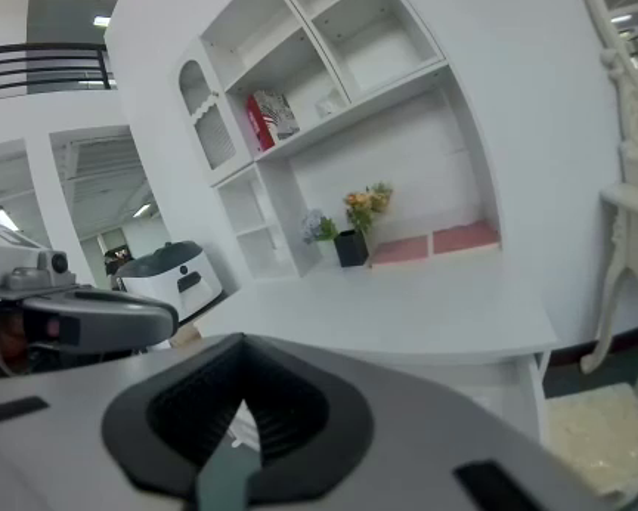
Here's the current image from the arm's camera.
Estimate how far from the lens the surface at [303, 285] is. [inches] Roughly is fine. About 34 inches.
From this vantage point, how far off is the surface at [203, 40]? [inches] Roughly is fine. I'd say 24 inches.
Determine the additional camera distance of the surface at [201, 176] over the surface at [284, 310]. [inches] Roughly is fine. Depth difference is 20 inches.
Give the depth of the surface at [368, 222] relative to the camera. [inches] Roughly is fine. That's 32 inches.
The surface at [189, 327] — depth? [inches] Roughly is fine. It's roughly 37 inches from the lens.
